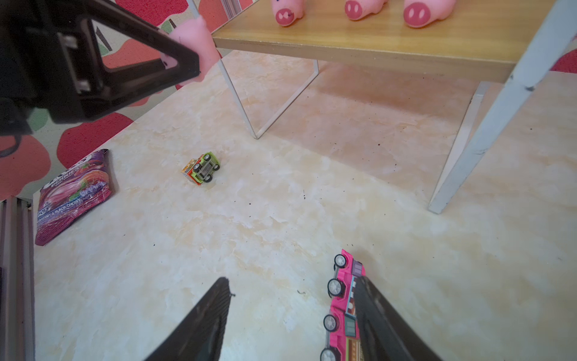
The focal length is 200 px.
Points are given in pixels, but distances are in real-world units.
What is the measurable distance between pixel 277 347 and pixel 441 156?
0.282 meters

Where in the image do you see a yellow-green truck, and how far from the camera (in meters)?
(202, 168), 0.327 meters

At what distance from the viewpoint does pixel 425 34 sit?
0.138 metres

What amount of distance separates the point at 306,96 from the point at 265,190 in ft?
0.704

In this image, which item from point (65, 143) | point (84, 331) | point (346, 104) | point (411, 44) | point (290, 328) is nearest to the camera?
point (411, 44)

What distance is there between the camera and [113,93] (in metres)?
0.114

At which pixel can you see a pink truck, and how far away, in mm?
(342, 300), 177 mm

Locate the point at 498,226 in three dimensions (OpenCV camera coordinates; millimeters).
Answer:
(211, 50, 203)

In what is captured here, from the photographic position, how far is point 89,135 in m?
0.521

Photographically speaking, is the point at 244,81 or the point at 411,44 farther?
the point at 244,81

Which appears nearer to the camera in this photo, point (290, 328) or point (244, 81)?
point (290, 328)

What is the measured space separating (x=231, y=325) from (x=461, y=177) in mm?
255

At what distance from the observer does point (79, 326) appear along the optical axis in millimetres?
251

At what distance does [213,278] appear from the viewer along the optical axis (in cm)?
24.4

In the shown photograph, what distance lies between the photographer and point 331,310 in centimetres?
17.2

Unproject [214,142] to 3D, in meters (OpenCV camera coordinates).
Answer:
(-0.147, -0.059, 0.397)

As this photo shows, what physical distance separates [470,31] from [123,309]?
16.53 inches

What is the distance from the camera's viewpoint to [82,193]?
361 millimetres

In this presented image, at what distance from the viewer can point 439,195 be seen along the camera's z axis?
20.1 cm
